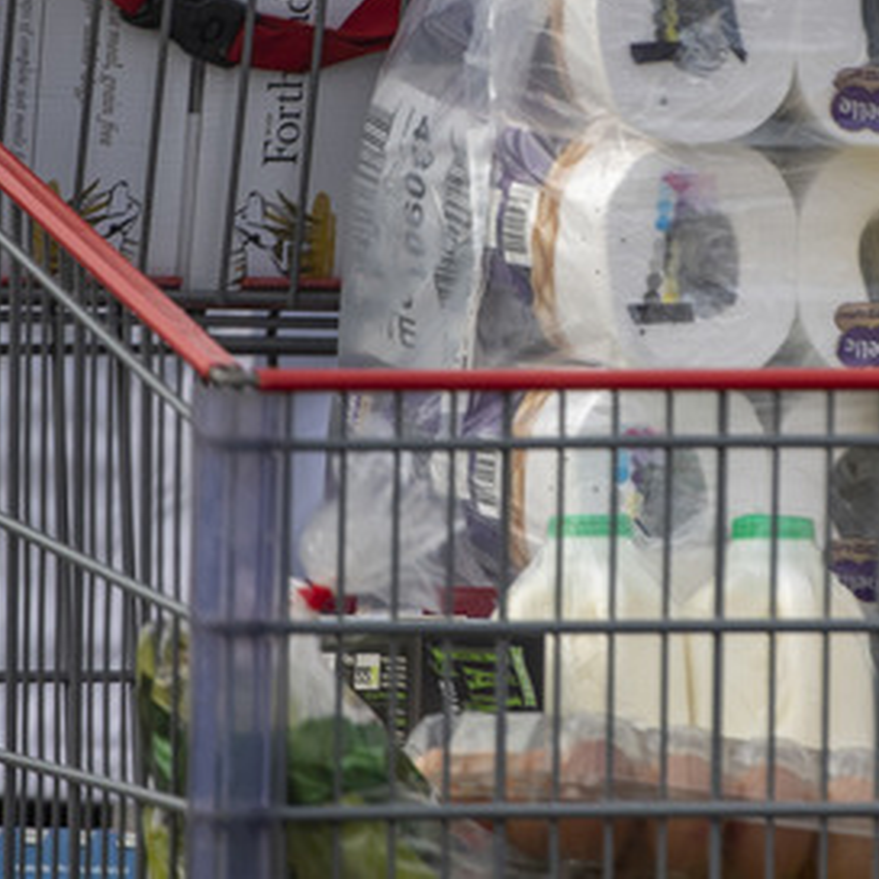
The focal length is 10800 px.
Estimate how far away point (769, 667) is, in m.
5.236
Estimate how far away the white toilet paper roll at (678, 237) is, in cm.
530.3
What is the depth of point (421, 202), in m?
5.460
